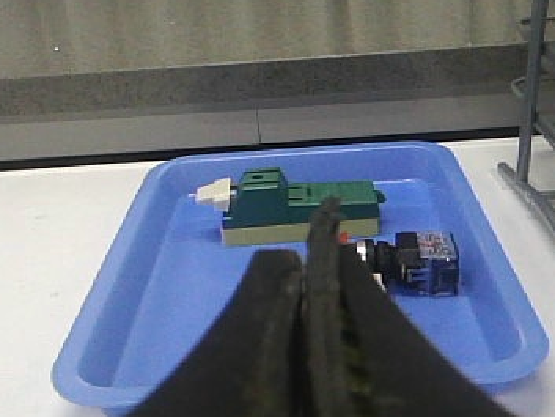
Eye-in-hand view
Work out how far the flat blue plastic tray at x=115, y=326 is from the camera's viewpoint.
(A) 48.4 centimeters
(B) 158.9 centimeters
(C) 26.7 centimeters
(D) 87.7 centimeters
Answer:
A
What's the 3D distance the flat blue plastic tray at x=115, y=326 to point x=153, y=243?
(A) 7.6 centimeters
(B) 17.0 centimeters
(C) 5.1 centimeters
(D) 11.3 centimeters
Answer:
D
Tell me how much more distant point x=63, y=238 is than point x=266, y=331.
(A) 15.2 centimeters
(B) 28.7 centimeters
(C) 54.0 centimeters
(D) 8.1 centimeters
Answer:
C
Does point x=151, y=342 appear deeper in the image than point x=153, y=243?
(A) No
(B) Yes
Answer:
A
how far away is point x=480, y=121 from the camera in this shot
(A) 47.5 centimeters
(B) 75.0 centimeters
Answer:
B
From the camera's point of view, is point x=58, y=216 or point x=263, y=313 farther away?
(A) point x=58, y=216
(B) point x=263, y=313
Answer:
A
distance from point x=58, y=216 to point x=263, y=313?
(A) 84.2 centimeters
(B) 60.0 centimeters
Answer:
B
